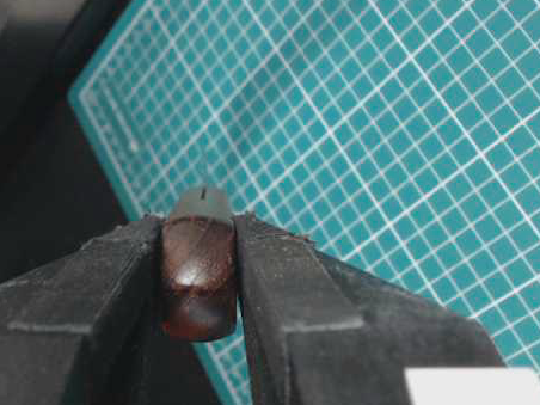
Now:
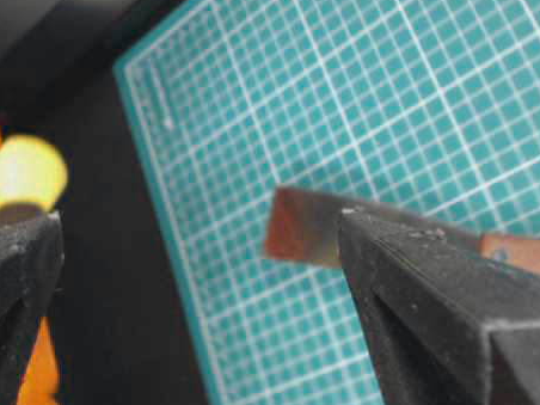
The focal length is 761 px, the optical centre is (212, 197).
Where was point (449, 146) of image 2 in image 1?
[434, 116]
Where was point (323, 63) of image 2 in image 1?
[279, 51]
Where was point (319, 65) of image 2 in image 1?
[275, 52]
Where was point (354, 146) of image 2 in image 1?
[330, 135]
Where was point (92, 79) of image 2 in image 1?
[50, 113]
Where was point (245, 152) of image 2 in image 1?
[218, 163]
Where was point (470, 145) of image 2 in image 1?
[456, 110]
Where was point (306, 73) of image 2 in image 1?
[263, 64]
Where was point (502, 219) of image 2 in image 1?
[510, 188]
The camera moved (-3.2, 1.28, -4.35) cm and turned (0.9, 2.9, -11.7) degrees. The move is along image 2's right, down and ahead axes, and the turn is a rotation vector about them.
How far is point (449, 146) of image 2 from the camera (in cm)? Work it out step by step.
Match in image 1: (434, 116)
Lens distortion: small
Without the rotation = (434, 116) rotated by (-0.9, -2.9, 11.7) degrees = (403, 171)
Disparity in x = 403 - 449 = -46 px
Pixels from centre = 403 - 212 = 191 px
Depth = (focal length * move right - pixels from centre * move ahead) / disparity = (761 * (-3.2) - 191 * (-4.35)) / (-46) = (-2435.2 - (-830.85)) / (-46) = -1604.35 / (-46) = 34.9 cm
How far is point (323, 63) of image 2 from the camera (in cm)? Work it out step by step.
Match in image 1: (279, 51)
Lens distortion: small
Without the rotation = (279, 51) rotated by (-0.9, -2.9, 11.7) degrees = (267, 76)
Disparity in x = 267 - 323 = -56 px
Pixels from centre = 267 - 212 = 55 px
Depth = (focal length * move right - pixels from centre * move ahead) / disparity = (761 * (-3.2) - 55 * (-4.35)) / (-56) = (-2435.2 - (-239.25)) / (-56) = -2195.95 / (-56) = 39.2 cm
